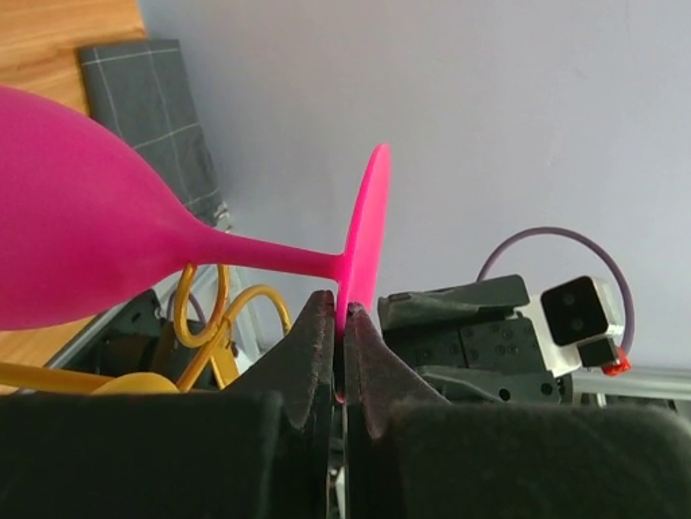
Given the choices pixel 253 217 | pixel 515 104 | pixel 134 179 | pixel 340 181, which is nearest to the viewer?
pixel 134 179

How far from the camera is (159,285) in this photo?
0.665 metres

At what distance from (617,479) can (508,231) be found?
2.315 feet

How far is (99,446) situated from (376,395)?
0.053 metres

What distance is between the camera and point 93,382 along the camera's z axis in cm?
22.2

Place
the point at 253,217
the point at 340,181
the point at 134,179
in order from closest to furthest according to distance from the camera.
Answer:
the point at 134,179, the point at 340,181, the point at 253,217

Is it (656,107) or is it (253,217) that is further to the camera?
(253,217)

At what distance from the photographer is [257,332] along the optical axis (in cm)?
92.1

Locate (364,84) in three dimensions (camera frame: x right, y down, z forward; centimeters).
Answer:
(2.4, -22.0, 65.5)

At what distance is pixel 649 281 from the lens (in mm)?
688

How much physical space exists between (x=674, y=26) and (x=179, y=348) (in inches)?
23.59

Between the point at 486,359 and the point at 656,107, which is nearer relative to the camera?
the point at 486,359

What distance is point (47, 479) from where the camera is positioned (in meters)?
0.031

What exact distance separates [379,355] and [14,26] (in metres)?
0.528

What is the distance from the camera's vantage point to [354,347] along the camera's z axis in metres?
0.104

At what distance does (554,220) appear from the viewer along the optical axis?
0.681m

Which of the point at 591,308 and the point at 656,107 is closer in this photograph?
the point at 591,308

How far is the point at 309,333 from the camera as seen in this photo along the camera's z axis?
11.2cm

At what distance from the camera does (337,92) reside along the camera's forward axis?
2.195 feet

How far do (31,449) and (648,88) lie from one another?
67.5cm

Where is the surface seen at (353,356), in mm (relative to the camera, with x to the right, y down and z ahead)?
(1, 18, 99)

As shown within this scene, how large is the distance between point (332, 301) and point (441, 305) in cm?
17.9

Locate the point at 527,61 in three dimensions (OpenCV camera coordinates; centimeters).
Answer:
(20.7, -22.5, 59.0)
